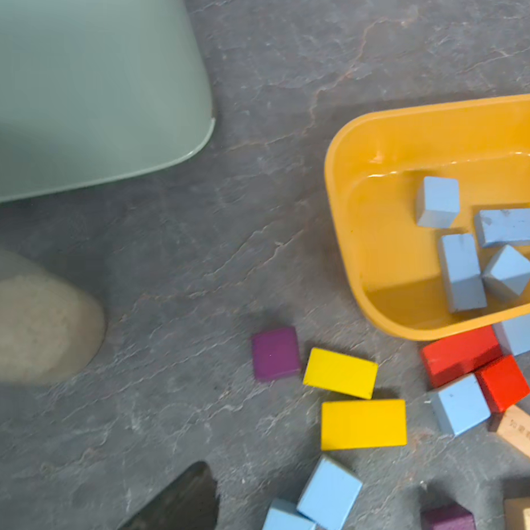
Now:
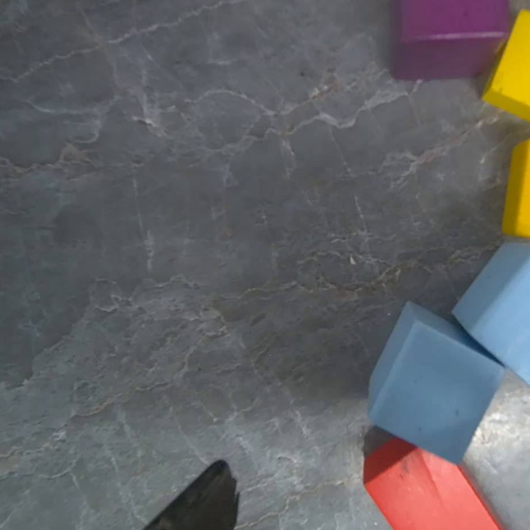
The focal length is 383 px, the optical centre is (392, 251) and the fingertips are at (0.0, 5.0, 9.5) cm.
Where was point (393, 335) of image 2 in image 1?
[266, 520]
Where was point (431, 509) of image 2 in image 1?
out of view
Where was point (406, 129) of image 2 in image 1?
[268, 404]
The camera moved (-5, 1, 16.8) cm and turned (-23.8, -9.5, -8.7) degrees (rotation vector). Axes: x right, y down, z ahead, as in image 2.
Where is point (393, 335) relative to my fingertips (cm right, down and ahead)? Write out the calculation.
Same point in image 1: (266, 520)
Lens distortion: small
With the camera's turn undone = (266, 520) rotated by (23.8, 9.5, 8.7) degrees = (327, 309)
Shift in x = 327 - 393 = -66 px
Pixels from centre = 327 - 392 = -65 px
Depth = (focal length * move right - pixels from centre * move ahead) / shift = (383 * (-5) - (-65) * 16.8) / (-66) = (-1915 - (-1092)) / (-66) = -823 / (-66) = 12.5 cm
Right of the camera ≈ 0.0 cm
Down from the camera ≈ 2.6 cm
Offset = (right, down, depth) - fingertips = (0.0, 2.6, 12.5) - (0.0, 5.0, 9.5) = (0.0, -2.4, 3.0) cm
Between the fingers? no
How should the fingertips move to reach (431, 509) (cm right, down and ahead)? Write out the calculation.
Same point in image 1: out of view, so can't triangulate
Depth by eye ≈ 12.4 cm
Right of the camera ≈ 1.3 cm
Down from the camera ≈ 7.8 cm
Offset = (right, down, depth) - fingertips = (1.3, 7.8, 12.4) - (0.0, 5.0, 9.5) = (1.3, 2.8, 2.9) cm
Between the fingers? no
